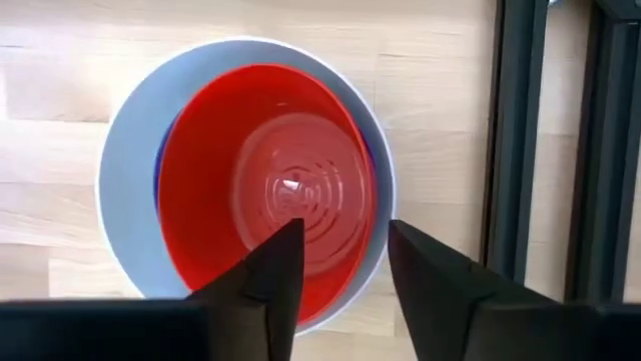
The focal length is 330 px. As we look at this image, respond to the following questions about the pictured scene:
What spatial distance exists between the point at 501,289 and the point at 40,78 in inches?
11.98

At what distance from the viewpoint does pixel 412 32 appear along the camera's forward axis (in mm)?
205

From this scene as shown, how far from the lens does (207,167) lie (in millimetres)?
195

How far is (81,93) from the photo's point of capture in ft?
0.752

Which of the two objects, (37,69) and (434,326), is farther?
(37,69)

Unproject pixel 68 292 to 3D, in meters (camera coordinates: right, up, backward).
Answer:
(-0.188, -0.084, -0.242)

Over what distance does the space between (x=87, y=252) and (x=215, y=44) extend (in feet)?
0.607

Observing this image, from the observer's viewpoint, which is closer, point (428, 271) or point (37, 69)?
point (428, 271)

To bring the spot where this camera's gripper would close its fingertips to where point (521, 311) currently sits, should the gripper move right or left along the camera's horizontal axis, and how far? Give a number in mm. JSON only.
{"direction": "right", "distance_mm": 20}

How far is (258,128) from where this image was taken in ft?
0.669

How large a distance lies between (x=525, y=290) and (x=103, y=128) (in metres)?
0.262

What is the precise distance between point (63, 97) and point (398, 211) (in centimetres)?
24.9

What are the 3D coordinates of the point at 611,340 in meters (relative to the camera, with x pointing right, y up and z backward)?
(0.032, -0.017, -0.035)

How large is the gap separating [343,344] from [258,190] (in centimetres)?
12.1

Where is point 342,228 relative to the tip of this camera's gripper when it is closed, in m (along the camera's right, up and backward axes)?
(0.003, -0.011, -0.091)

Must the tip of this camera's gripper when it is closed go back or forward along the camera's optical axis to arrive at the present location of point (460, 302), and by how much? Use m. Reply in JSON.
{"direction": "back", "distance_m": 0.047}

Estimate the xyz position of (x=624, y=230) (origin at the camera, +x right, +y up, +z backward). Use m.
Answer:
(0.183, -0.030, -0.194)

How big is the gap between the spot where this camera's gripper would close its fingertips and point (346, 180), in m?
0.094

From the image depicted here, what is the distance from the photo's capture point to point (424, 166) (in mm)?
211

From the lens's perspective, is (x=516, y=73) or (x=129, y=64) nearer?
(x=516, y=73)

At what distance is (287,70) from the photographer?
0.160 metres

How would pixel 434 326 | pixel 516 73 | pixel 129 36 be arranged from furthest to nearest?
pixel 129 36 → pixel 516 73 → pixel 434 326

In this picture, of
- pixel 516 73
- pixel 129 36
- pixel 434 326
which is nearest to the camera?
pixel 434 326

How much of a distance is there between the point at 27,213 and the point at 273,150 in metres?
0.196

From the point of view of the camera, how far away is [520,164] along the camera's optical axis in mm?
197

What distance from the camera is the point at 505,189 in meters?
0.198

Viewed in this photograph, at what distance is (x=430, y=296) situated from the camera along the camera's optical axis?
7.5cm
